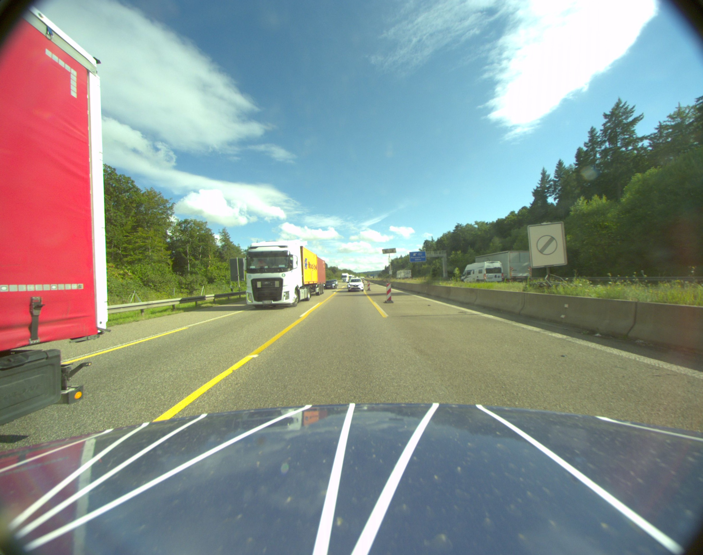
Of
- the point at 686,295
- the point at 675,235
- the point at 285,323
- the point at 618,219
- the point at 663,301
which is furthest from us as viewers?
the point at 618,219

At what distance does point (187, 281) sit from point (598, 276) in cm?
4670

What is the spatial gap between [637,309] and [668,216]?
24577 millimetres

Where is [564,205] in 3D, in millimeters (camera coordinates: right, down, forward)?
(56398, -20038, 65870)

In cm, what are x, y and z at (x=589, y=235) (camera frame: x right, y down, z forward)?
(2722, -511, 2843)

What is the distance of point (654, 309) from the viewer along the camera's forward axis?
5.38 meters

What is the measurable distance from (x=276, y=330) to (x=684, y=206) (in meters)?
31.0

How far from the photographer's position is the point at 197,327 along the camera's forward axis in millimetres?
9303

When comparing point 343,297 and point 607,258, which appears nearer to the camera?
point 343,297

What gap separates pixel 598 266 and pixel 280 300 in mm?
35992

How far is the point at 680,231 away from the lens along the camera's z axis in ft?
66.1

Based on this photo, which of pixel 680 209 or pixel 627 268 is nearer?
pixel 680 209

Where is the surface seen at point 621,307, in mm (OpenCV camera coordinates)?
(6271, 644, 5761)

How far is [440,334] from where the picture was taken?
23.1 ft

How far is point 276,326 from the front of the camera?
29.7ft

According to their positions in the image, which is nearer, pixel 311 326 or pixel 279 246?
pixel 311 326

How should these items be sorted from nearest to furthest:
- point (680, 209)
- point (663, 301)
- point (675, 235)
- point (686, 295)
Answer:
point (663, 301) → point (686, 295) → point (680, 209) → point (675, 235)

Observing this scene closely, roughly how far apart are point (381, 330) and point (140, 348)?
6.61m

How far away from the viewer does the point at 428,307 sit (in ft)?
41.9

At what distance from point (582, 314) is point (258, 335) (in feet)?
30.5

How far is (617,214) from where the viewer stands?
27.7m

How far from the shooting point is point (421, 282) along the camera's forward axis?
24871 millimetres

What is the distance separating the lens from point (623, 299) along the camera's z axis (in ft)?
19.6
